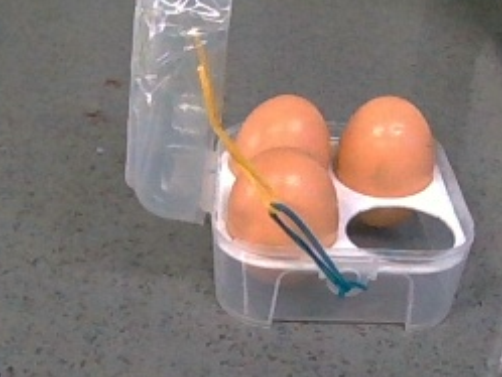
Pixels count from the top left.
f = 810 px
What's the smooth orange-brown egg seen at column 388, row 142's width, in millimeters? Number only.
38

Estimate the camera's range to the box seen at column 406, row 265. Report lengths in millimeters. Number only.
289

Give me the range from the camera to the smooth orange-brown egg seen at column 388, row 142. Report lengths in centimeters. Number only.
32.3

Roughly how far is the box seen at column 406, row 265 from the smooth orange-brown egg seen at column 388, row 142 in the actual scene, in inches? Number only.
2.3

